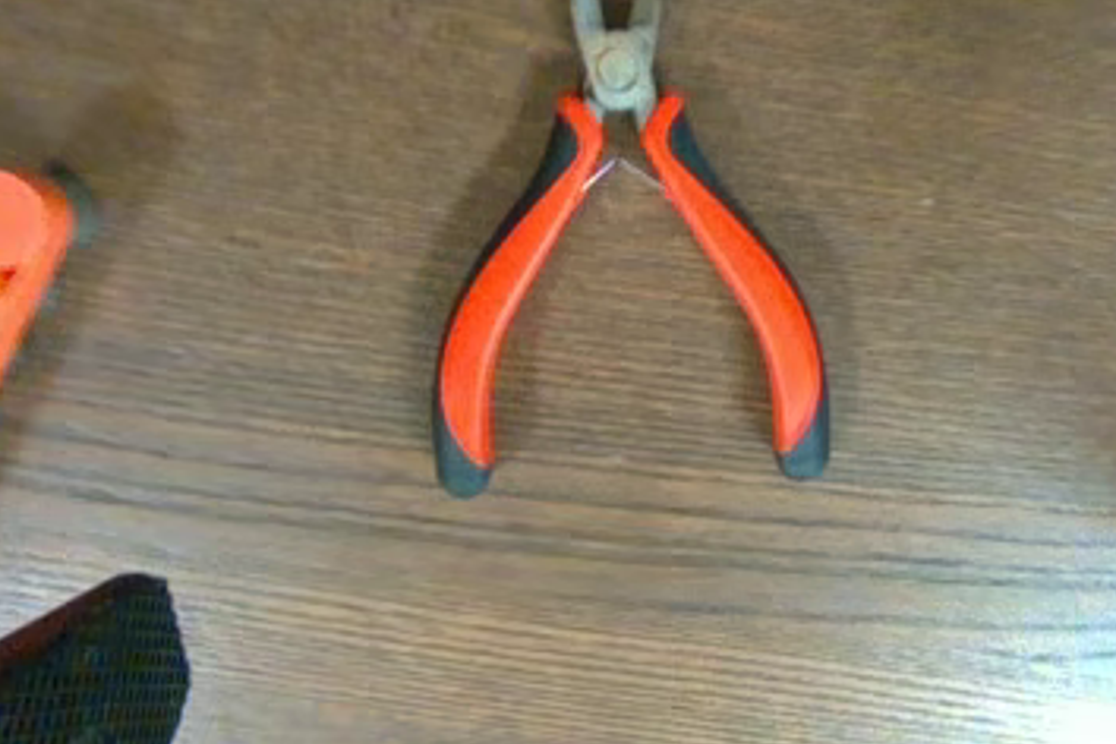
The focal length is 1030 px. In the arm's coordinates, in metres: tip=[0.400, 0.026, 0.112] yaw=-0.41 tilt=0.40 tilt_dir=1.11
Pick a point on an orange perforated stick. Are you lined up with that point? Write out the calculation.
Orange perforated stick: at (1, 225)
Where the gripper would land: (655, 393)
Error right in the image ≈ -0.121 m
Error up in the image ≈ 0.035 m
Image right, in the arm's axes = (cos(yaw), sin(yaw)) = (cos(-0.41), sin(-0.41)) = (0.917, -0.399)
Image up, in the arm's axes = (-sin(yaw), cos(yaw)) = (0.399, 0.917)
Move = error right · image right + error up · image up = -0.121 · (0.917, -0.399) + 0.035 · (0.399, 0.917) = (-0.097, 0.080) m
Target = tip + move = (0.400, 0.026) + (-0.097, 0.080) = (0.303, 0.106) m
Distance to move = √((-0.097)² + 0.080²) = 0.126 m
Lined up (within 0.02 m)? 0.126 ≥ 0.02, so no
